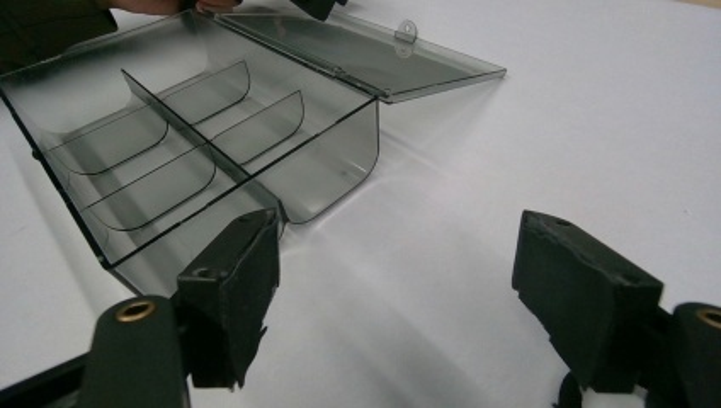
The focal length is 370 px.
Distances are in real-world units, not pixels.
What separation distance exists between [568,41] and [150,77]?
30.6cm

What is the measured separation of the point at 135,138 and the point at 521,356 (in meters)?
0.24

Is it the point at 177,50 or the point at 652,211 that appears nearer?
the point at 652,211

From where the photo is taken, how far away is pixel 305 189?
0.604 ft

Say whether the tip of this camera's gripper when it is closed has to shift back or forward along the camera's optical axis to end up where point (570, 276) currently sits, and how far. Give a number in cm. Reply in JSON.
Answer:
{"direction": "back", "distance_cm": 3.7}

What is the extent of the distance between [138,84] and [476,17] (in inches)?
10.55

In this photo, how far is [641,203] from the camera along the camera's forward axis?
0.17 metres

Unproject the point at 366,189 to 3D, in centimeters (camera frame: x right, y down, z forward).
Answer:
(0.3, -0.7, 19.0)

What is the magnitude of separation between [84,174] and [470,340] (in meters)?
0.22

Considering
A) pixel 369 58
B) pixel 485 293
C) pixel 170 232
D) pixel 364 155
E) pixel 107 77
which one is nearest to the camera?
pixel 170 232

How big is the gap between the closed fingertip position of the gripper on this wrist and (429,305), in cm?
5.0

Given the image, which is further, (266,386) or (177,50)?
(177,50)

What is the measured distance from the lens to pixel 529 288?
9.1cm

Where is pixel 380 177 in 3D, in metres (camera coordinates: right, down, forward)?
(0.011, -0.014, 0.195)

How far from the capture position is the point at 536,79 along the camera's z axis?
0.806 feet

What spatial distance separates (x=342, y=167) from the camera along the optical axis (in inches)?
7.14

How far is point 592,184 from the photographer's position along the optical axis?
7.09 inches

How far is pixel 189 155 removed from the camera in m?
0.21

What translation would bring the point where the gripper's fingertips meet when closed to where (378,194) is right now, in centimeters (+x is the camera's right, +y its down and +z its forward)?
(0.0, -1.1, 7.5)

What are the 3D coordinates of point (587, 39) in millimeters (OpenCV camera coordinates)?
(170, -123, 274)

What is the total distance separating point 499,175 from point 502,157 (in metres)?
0.01

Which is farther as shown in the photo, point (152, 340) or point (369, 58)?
point (369, 58)

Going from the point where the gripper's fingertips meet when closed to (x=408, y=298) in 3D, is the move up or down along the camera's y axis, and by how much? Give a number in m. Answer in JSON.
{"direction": "down", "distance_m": 0.031}

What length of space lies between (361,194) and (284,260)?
5.1 cm

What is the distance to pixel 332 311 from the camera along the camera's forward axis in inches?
5.80

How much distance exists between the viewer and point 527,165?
0.19m

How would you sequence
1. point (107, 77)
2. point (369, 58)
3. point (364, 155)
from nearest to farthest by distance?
1. point (364, 155)
2. point (107, 77)
3. point (369, 58)
